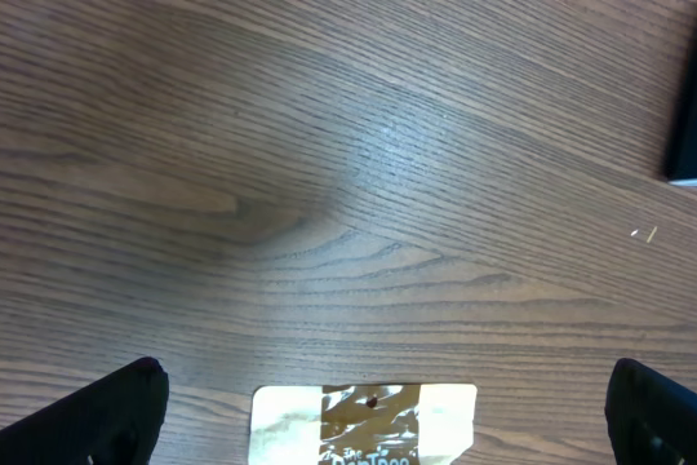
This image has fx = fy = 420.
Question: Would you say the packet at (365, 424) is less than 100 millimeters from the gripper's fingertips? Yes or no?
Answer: No

